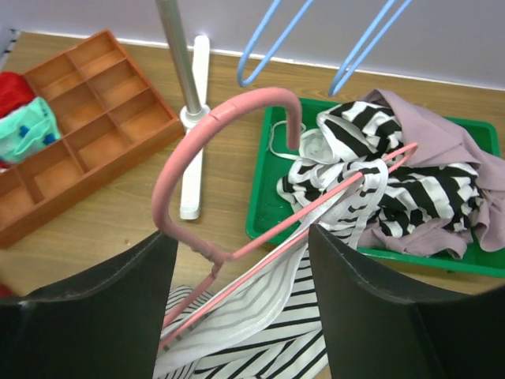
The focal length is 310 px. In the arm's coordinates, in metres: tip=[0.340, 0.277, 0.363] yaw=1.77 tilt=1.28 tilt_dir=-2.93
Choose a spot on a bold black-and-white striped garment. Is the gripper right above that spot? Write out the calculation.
Bold black-and-white striped garment: pixel (361, 130)
Where the gripper would land: (253, 275)
Offset right in the picture ≈ 0.150 m
Offset up in the picture ≈ 0.205 m
Picture right, in the arm's axes = (cos(yaw), sin(yaw)) = (cos(1.77), sin(1.77)) = (-0.198, 0.980)
Picture up, in the arm's axes = (-sin(yaw), cos(yaw)) = (-0.980, -0.198)
Move = offset right * picture right + offset up * picture up = 0.150 * (-0.198, 0.980) + 0.205 * (-0.980, -0.198) = (-0.231, 0.106) m
Goal = tip + move = (0.340, 0.277) + (-0.231, 0.106) = (0.109, 0.383) m
Length of the move = sqrt((-0.231)^2 + 0.106^2) = 0.254 m
Lined up (within 0.02 m)? 0.254 >= 0.02, so no
